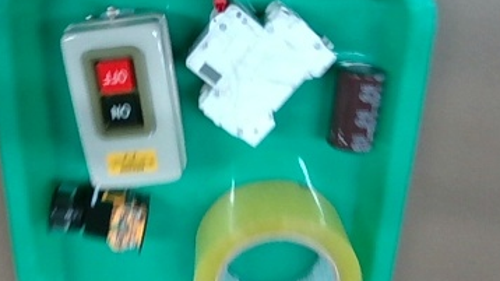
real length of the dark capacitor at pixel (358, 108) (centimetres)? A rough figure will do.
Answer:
5 centimetres
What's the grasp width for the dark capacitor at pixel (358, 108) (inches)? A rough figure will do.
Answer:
1 inch
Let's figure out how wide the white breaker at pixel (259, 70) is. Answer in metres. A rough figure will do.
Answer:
0.08 metres
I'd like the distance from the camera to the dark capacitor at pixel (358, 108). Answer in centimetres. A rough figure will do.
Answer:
33 centimetres
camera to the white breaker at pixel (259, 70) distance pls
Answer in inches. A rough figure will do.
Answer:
12 inches
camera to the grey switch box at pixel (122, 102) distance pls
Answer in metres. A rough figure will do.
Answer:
0.31 metres
